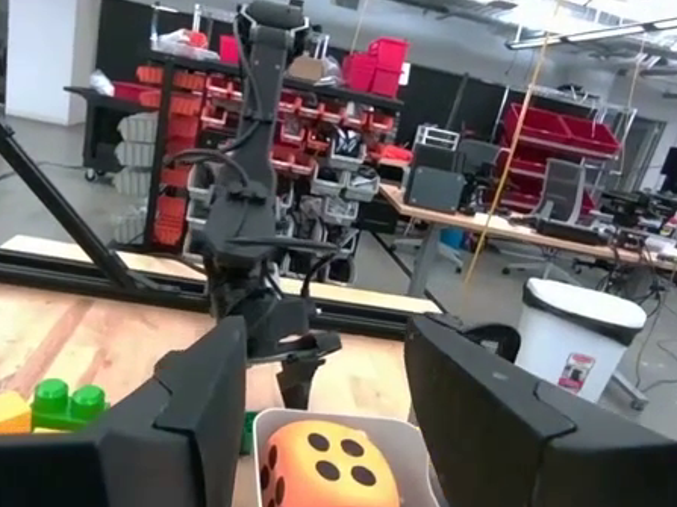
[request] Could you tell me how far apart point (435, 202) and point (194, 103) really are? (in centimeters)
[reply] 131
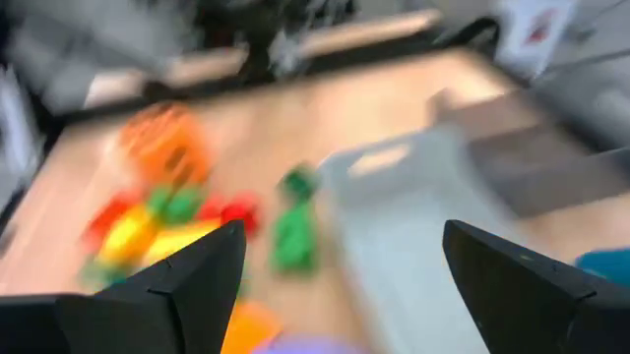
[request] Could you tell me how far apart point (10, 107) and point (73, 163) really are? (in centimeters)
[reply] 12
